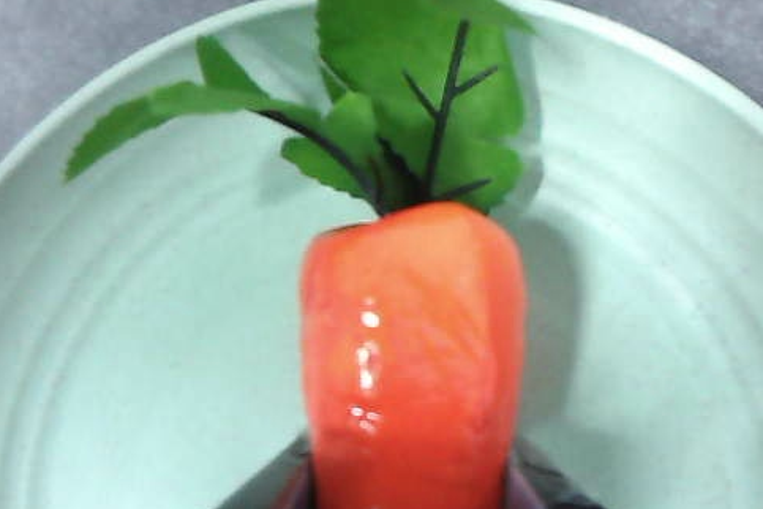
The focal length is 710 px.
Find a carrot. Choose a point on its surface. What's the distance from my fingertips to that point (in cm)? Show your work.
Where the fingertips would meet: at (408, 449), depth ≈ 13.4 cm
Carrot: at (416, 291), depth ≈ 10.5 cm
Ahead = object depth - fingertip depth = 10.5 - 13.4 = -2.9 cm
Right of the fingertips ≈ 0.1 cm
Down from the fingertips ≈ -2.9 cm
Distance = sqrt(ahead^2 + right^2 + down^2) = sqrt((-2.9)^2 + 0.1^2 + (-2.9)^2) = 4.1 cm
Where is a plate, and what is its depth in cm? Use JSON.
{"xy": [97, 354], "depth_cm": 16.2}
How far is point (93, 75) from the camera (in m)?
0.17
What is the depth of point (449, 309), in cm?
10.5
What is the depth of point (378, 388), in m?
0.10
